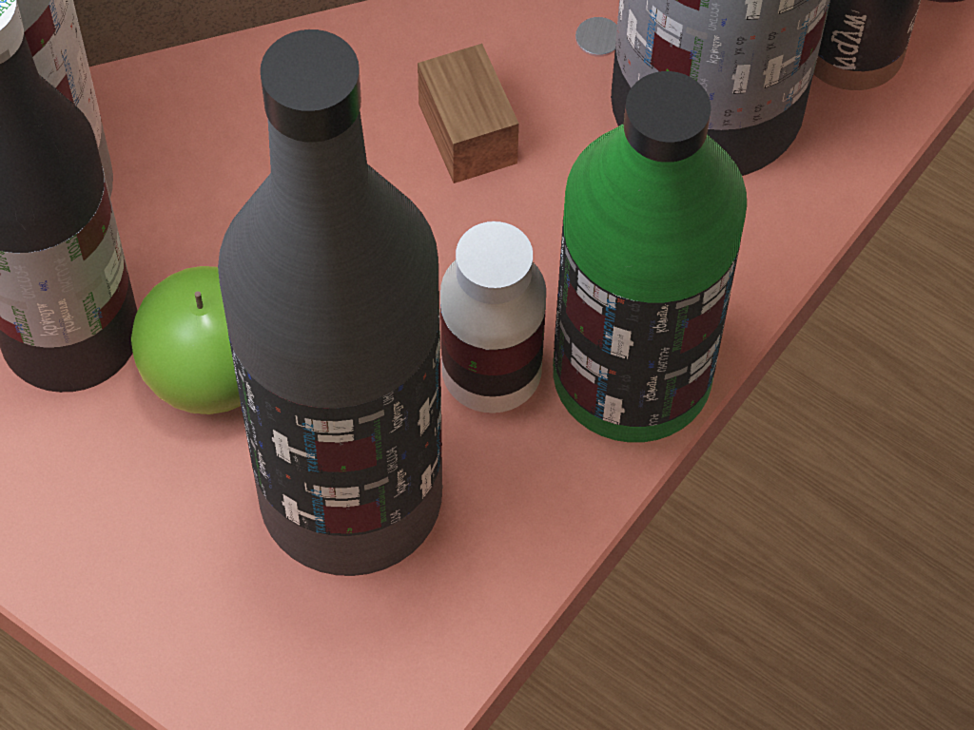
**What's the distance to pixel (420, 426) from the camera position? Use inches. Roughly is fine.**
35

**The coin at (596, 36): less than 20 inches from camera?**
No.

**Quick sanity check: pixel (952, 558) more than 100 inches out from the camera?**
No.

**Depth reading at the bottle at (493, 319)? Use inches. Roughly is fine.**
37

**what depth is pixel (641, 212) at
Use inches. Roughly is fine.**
34

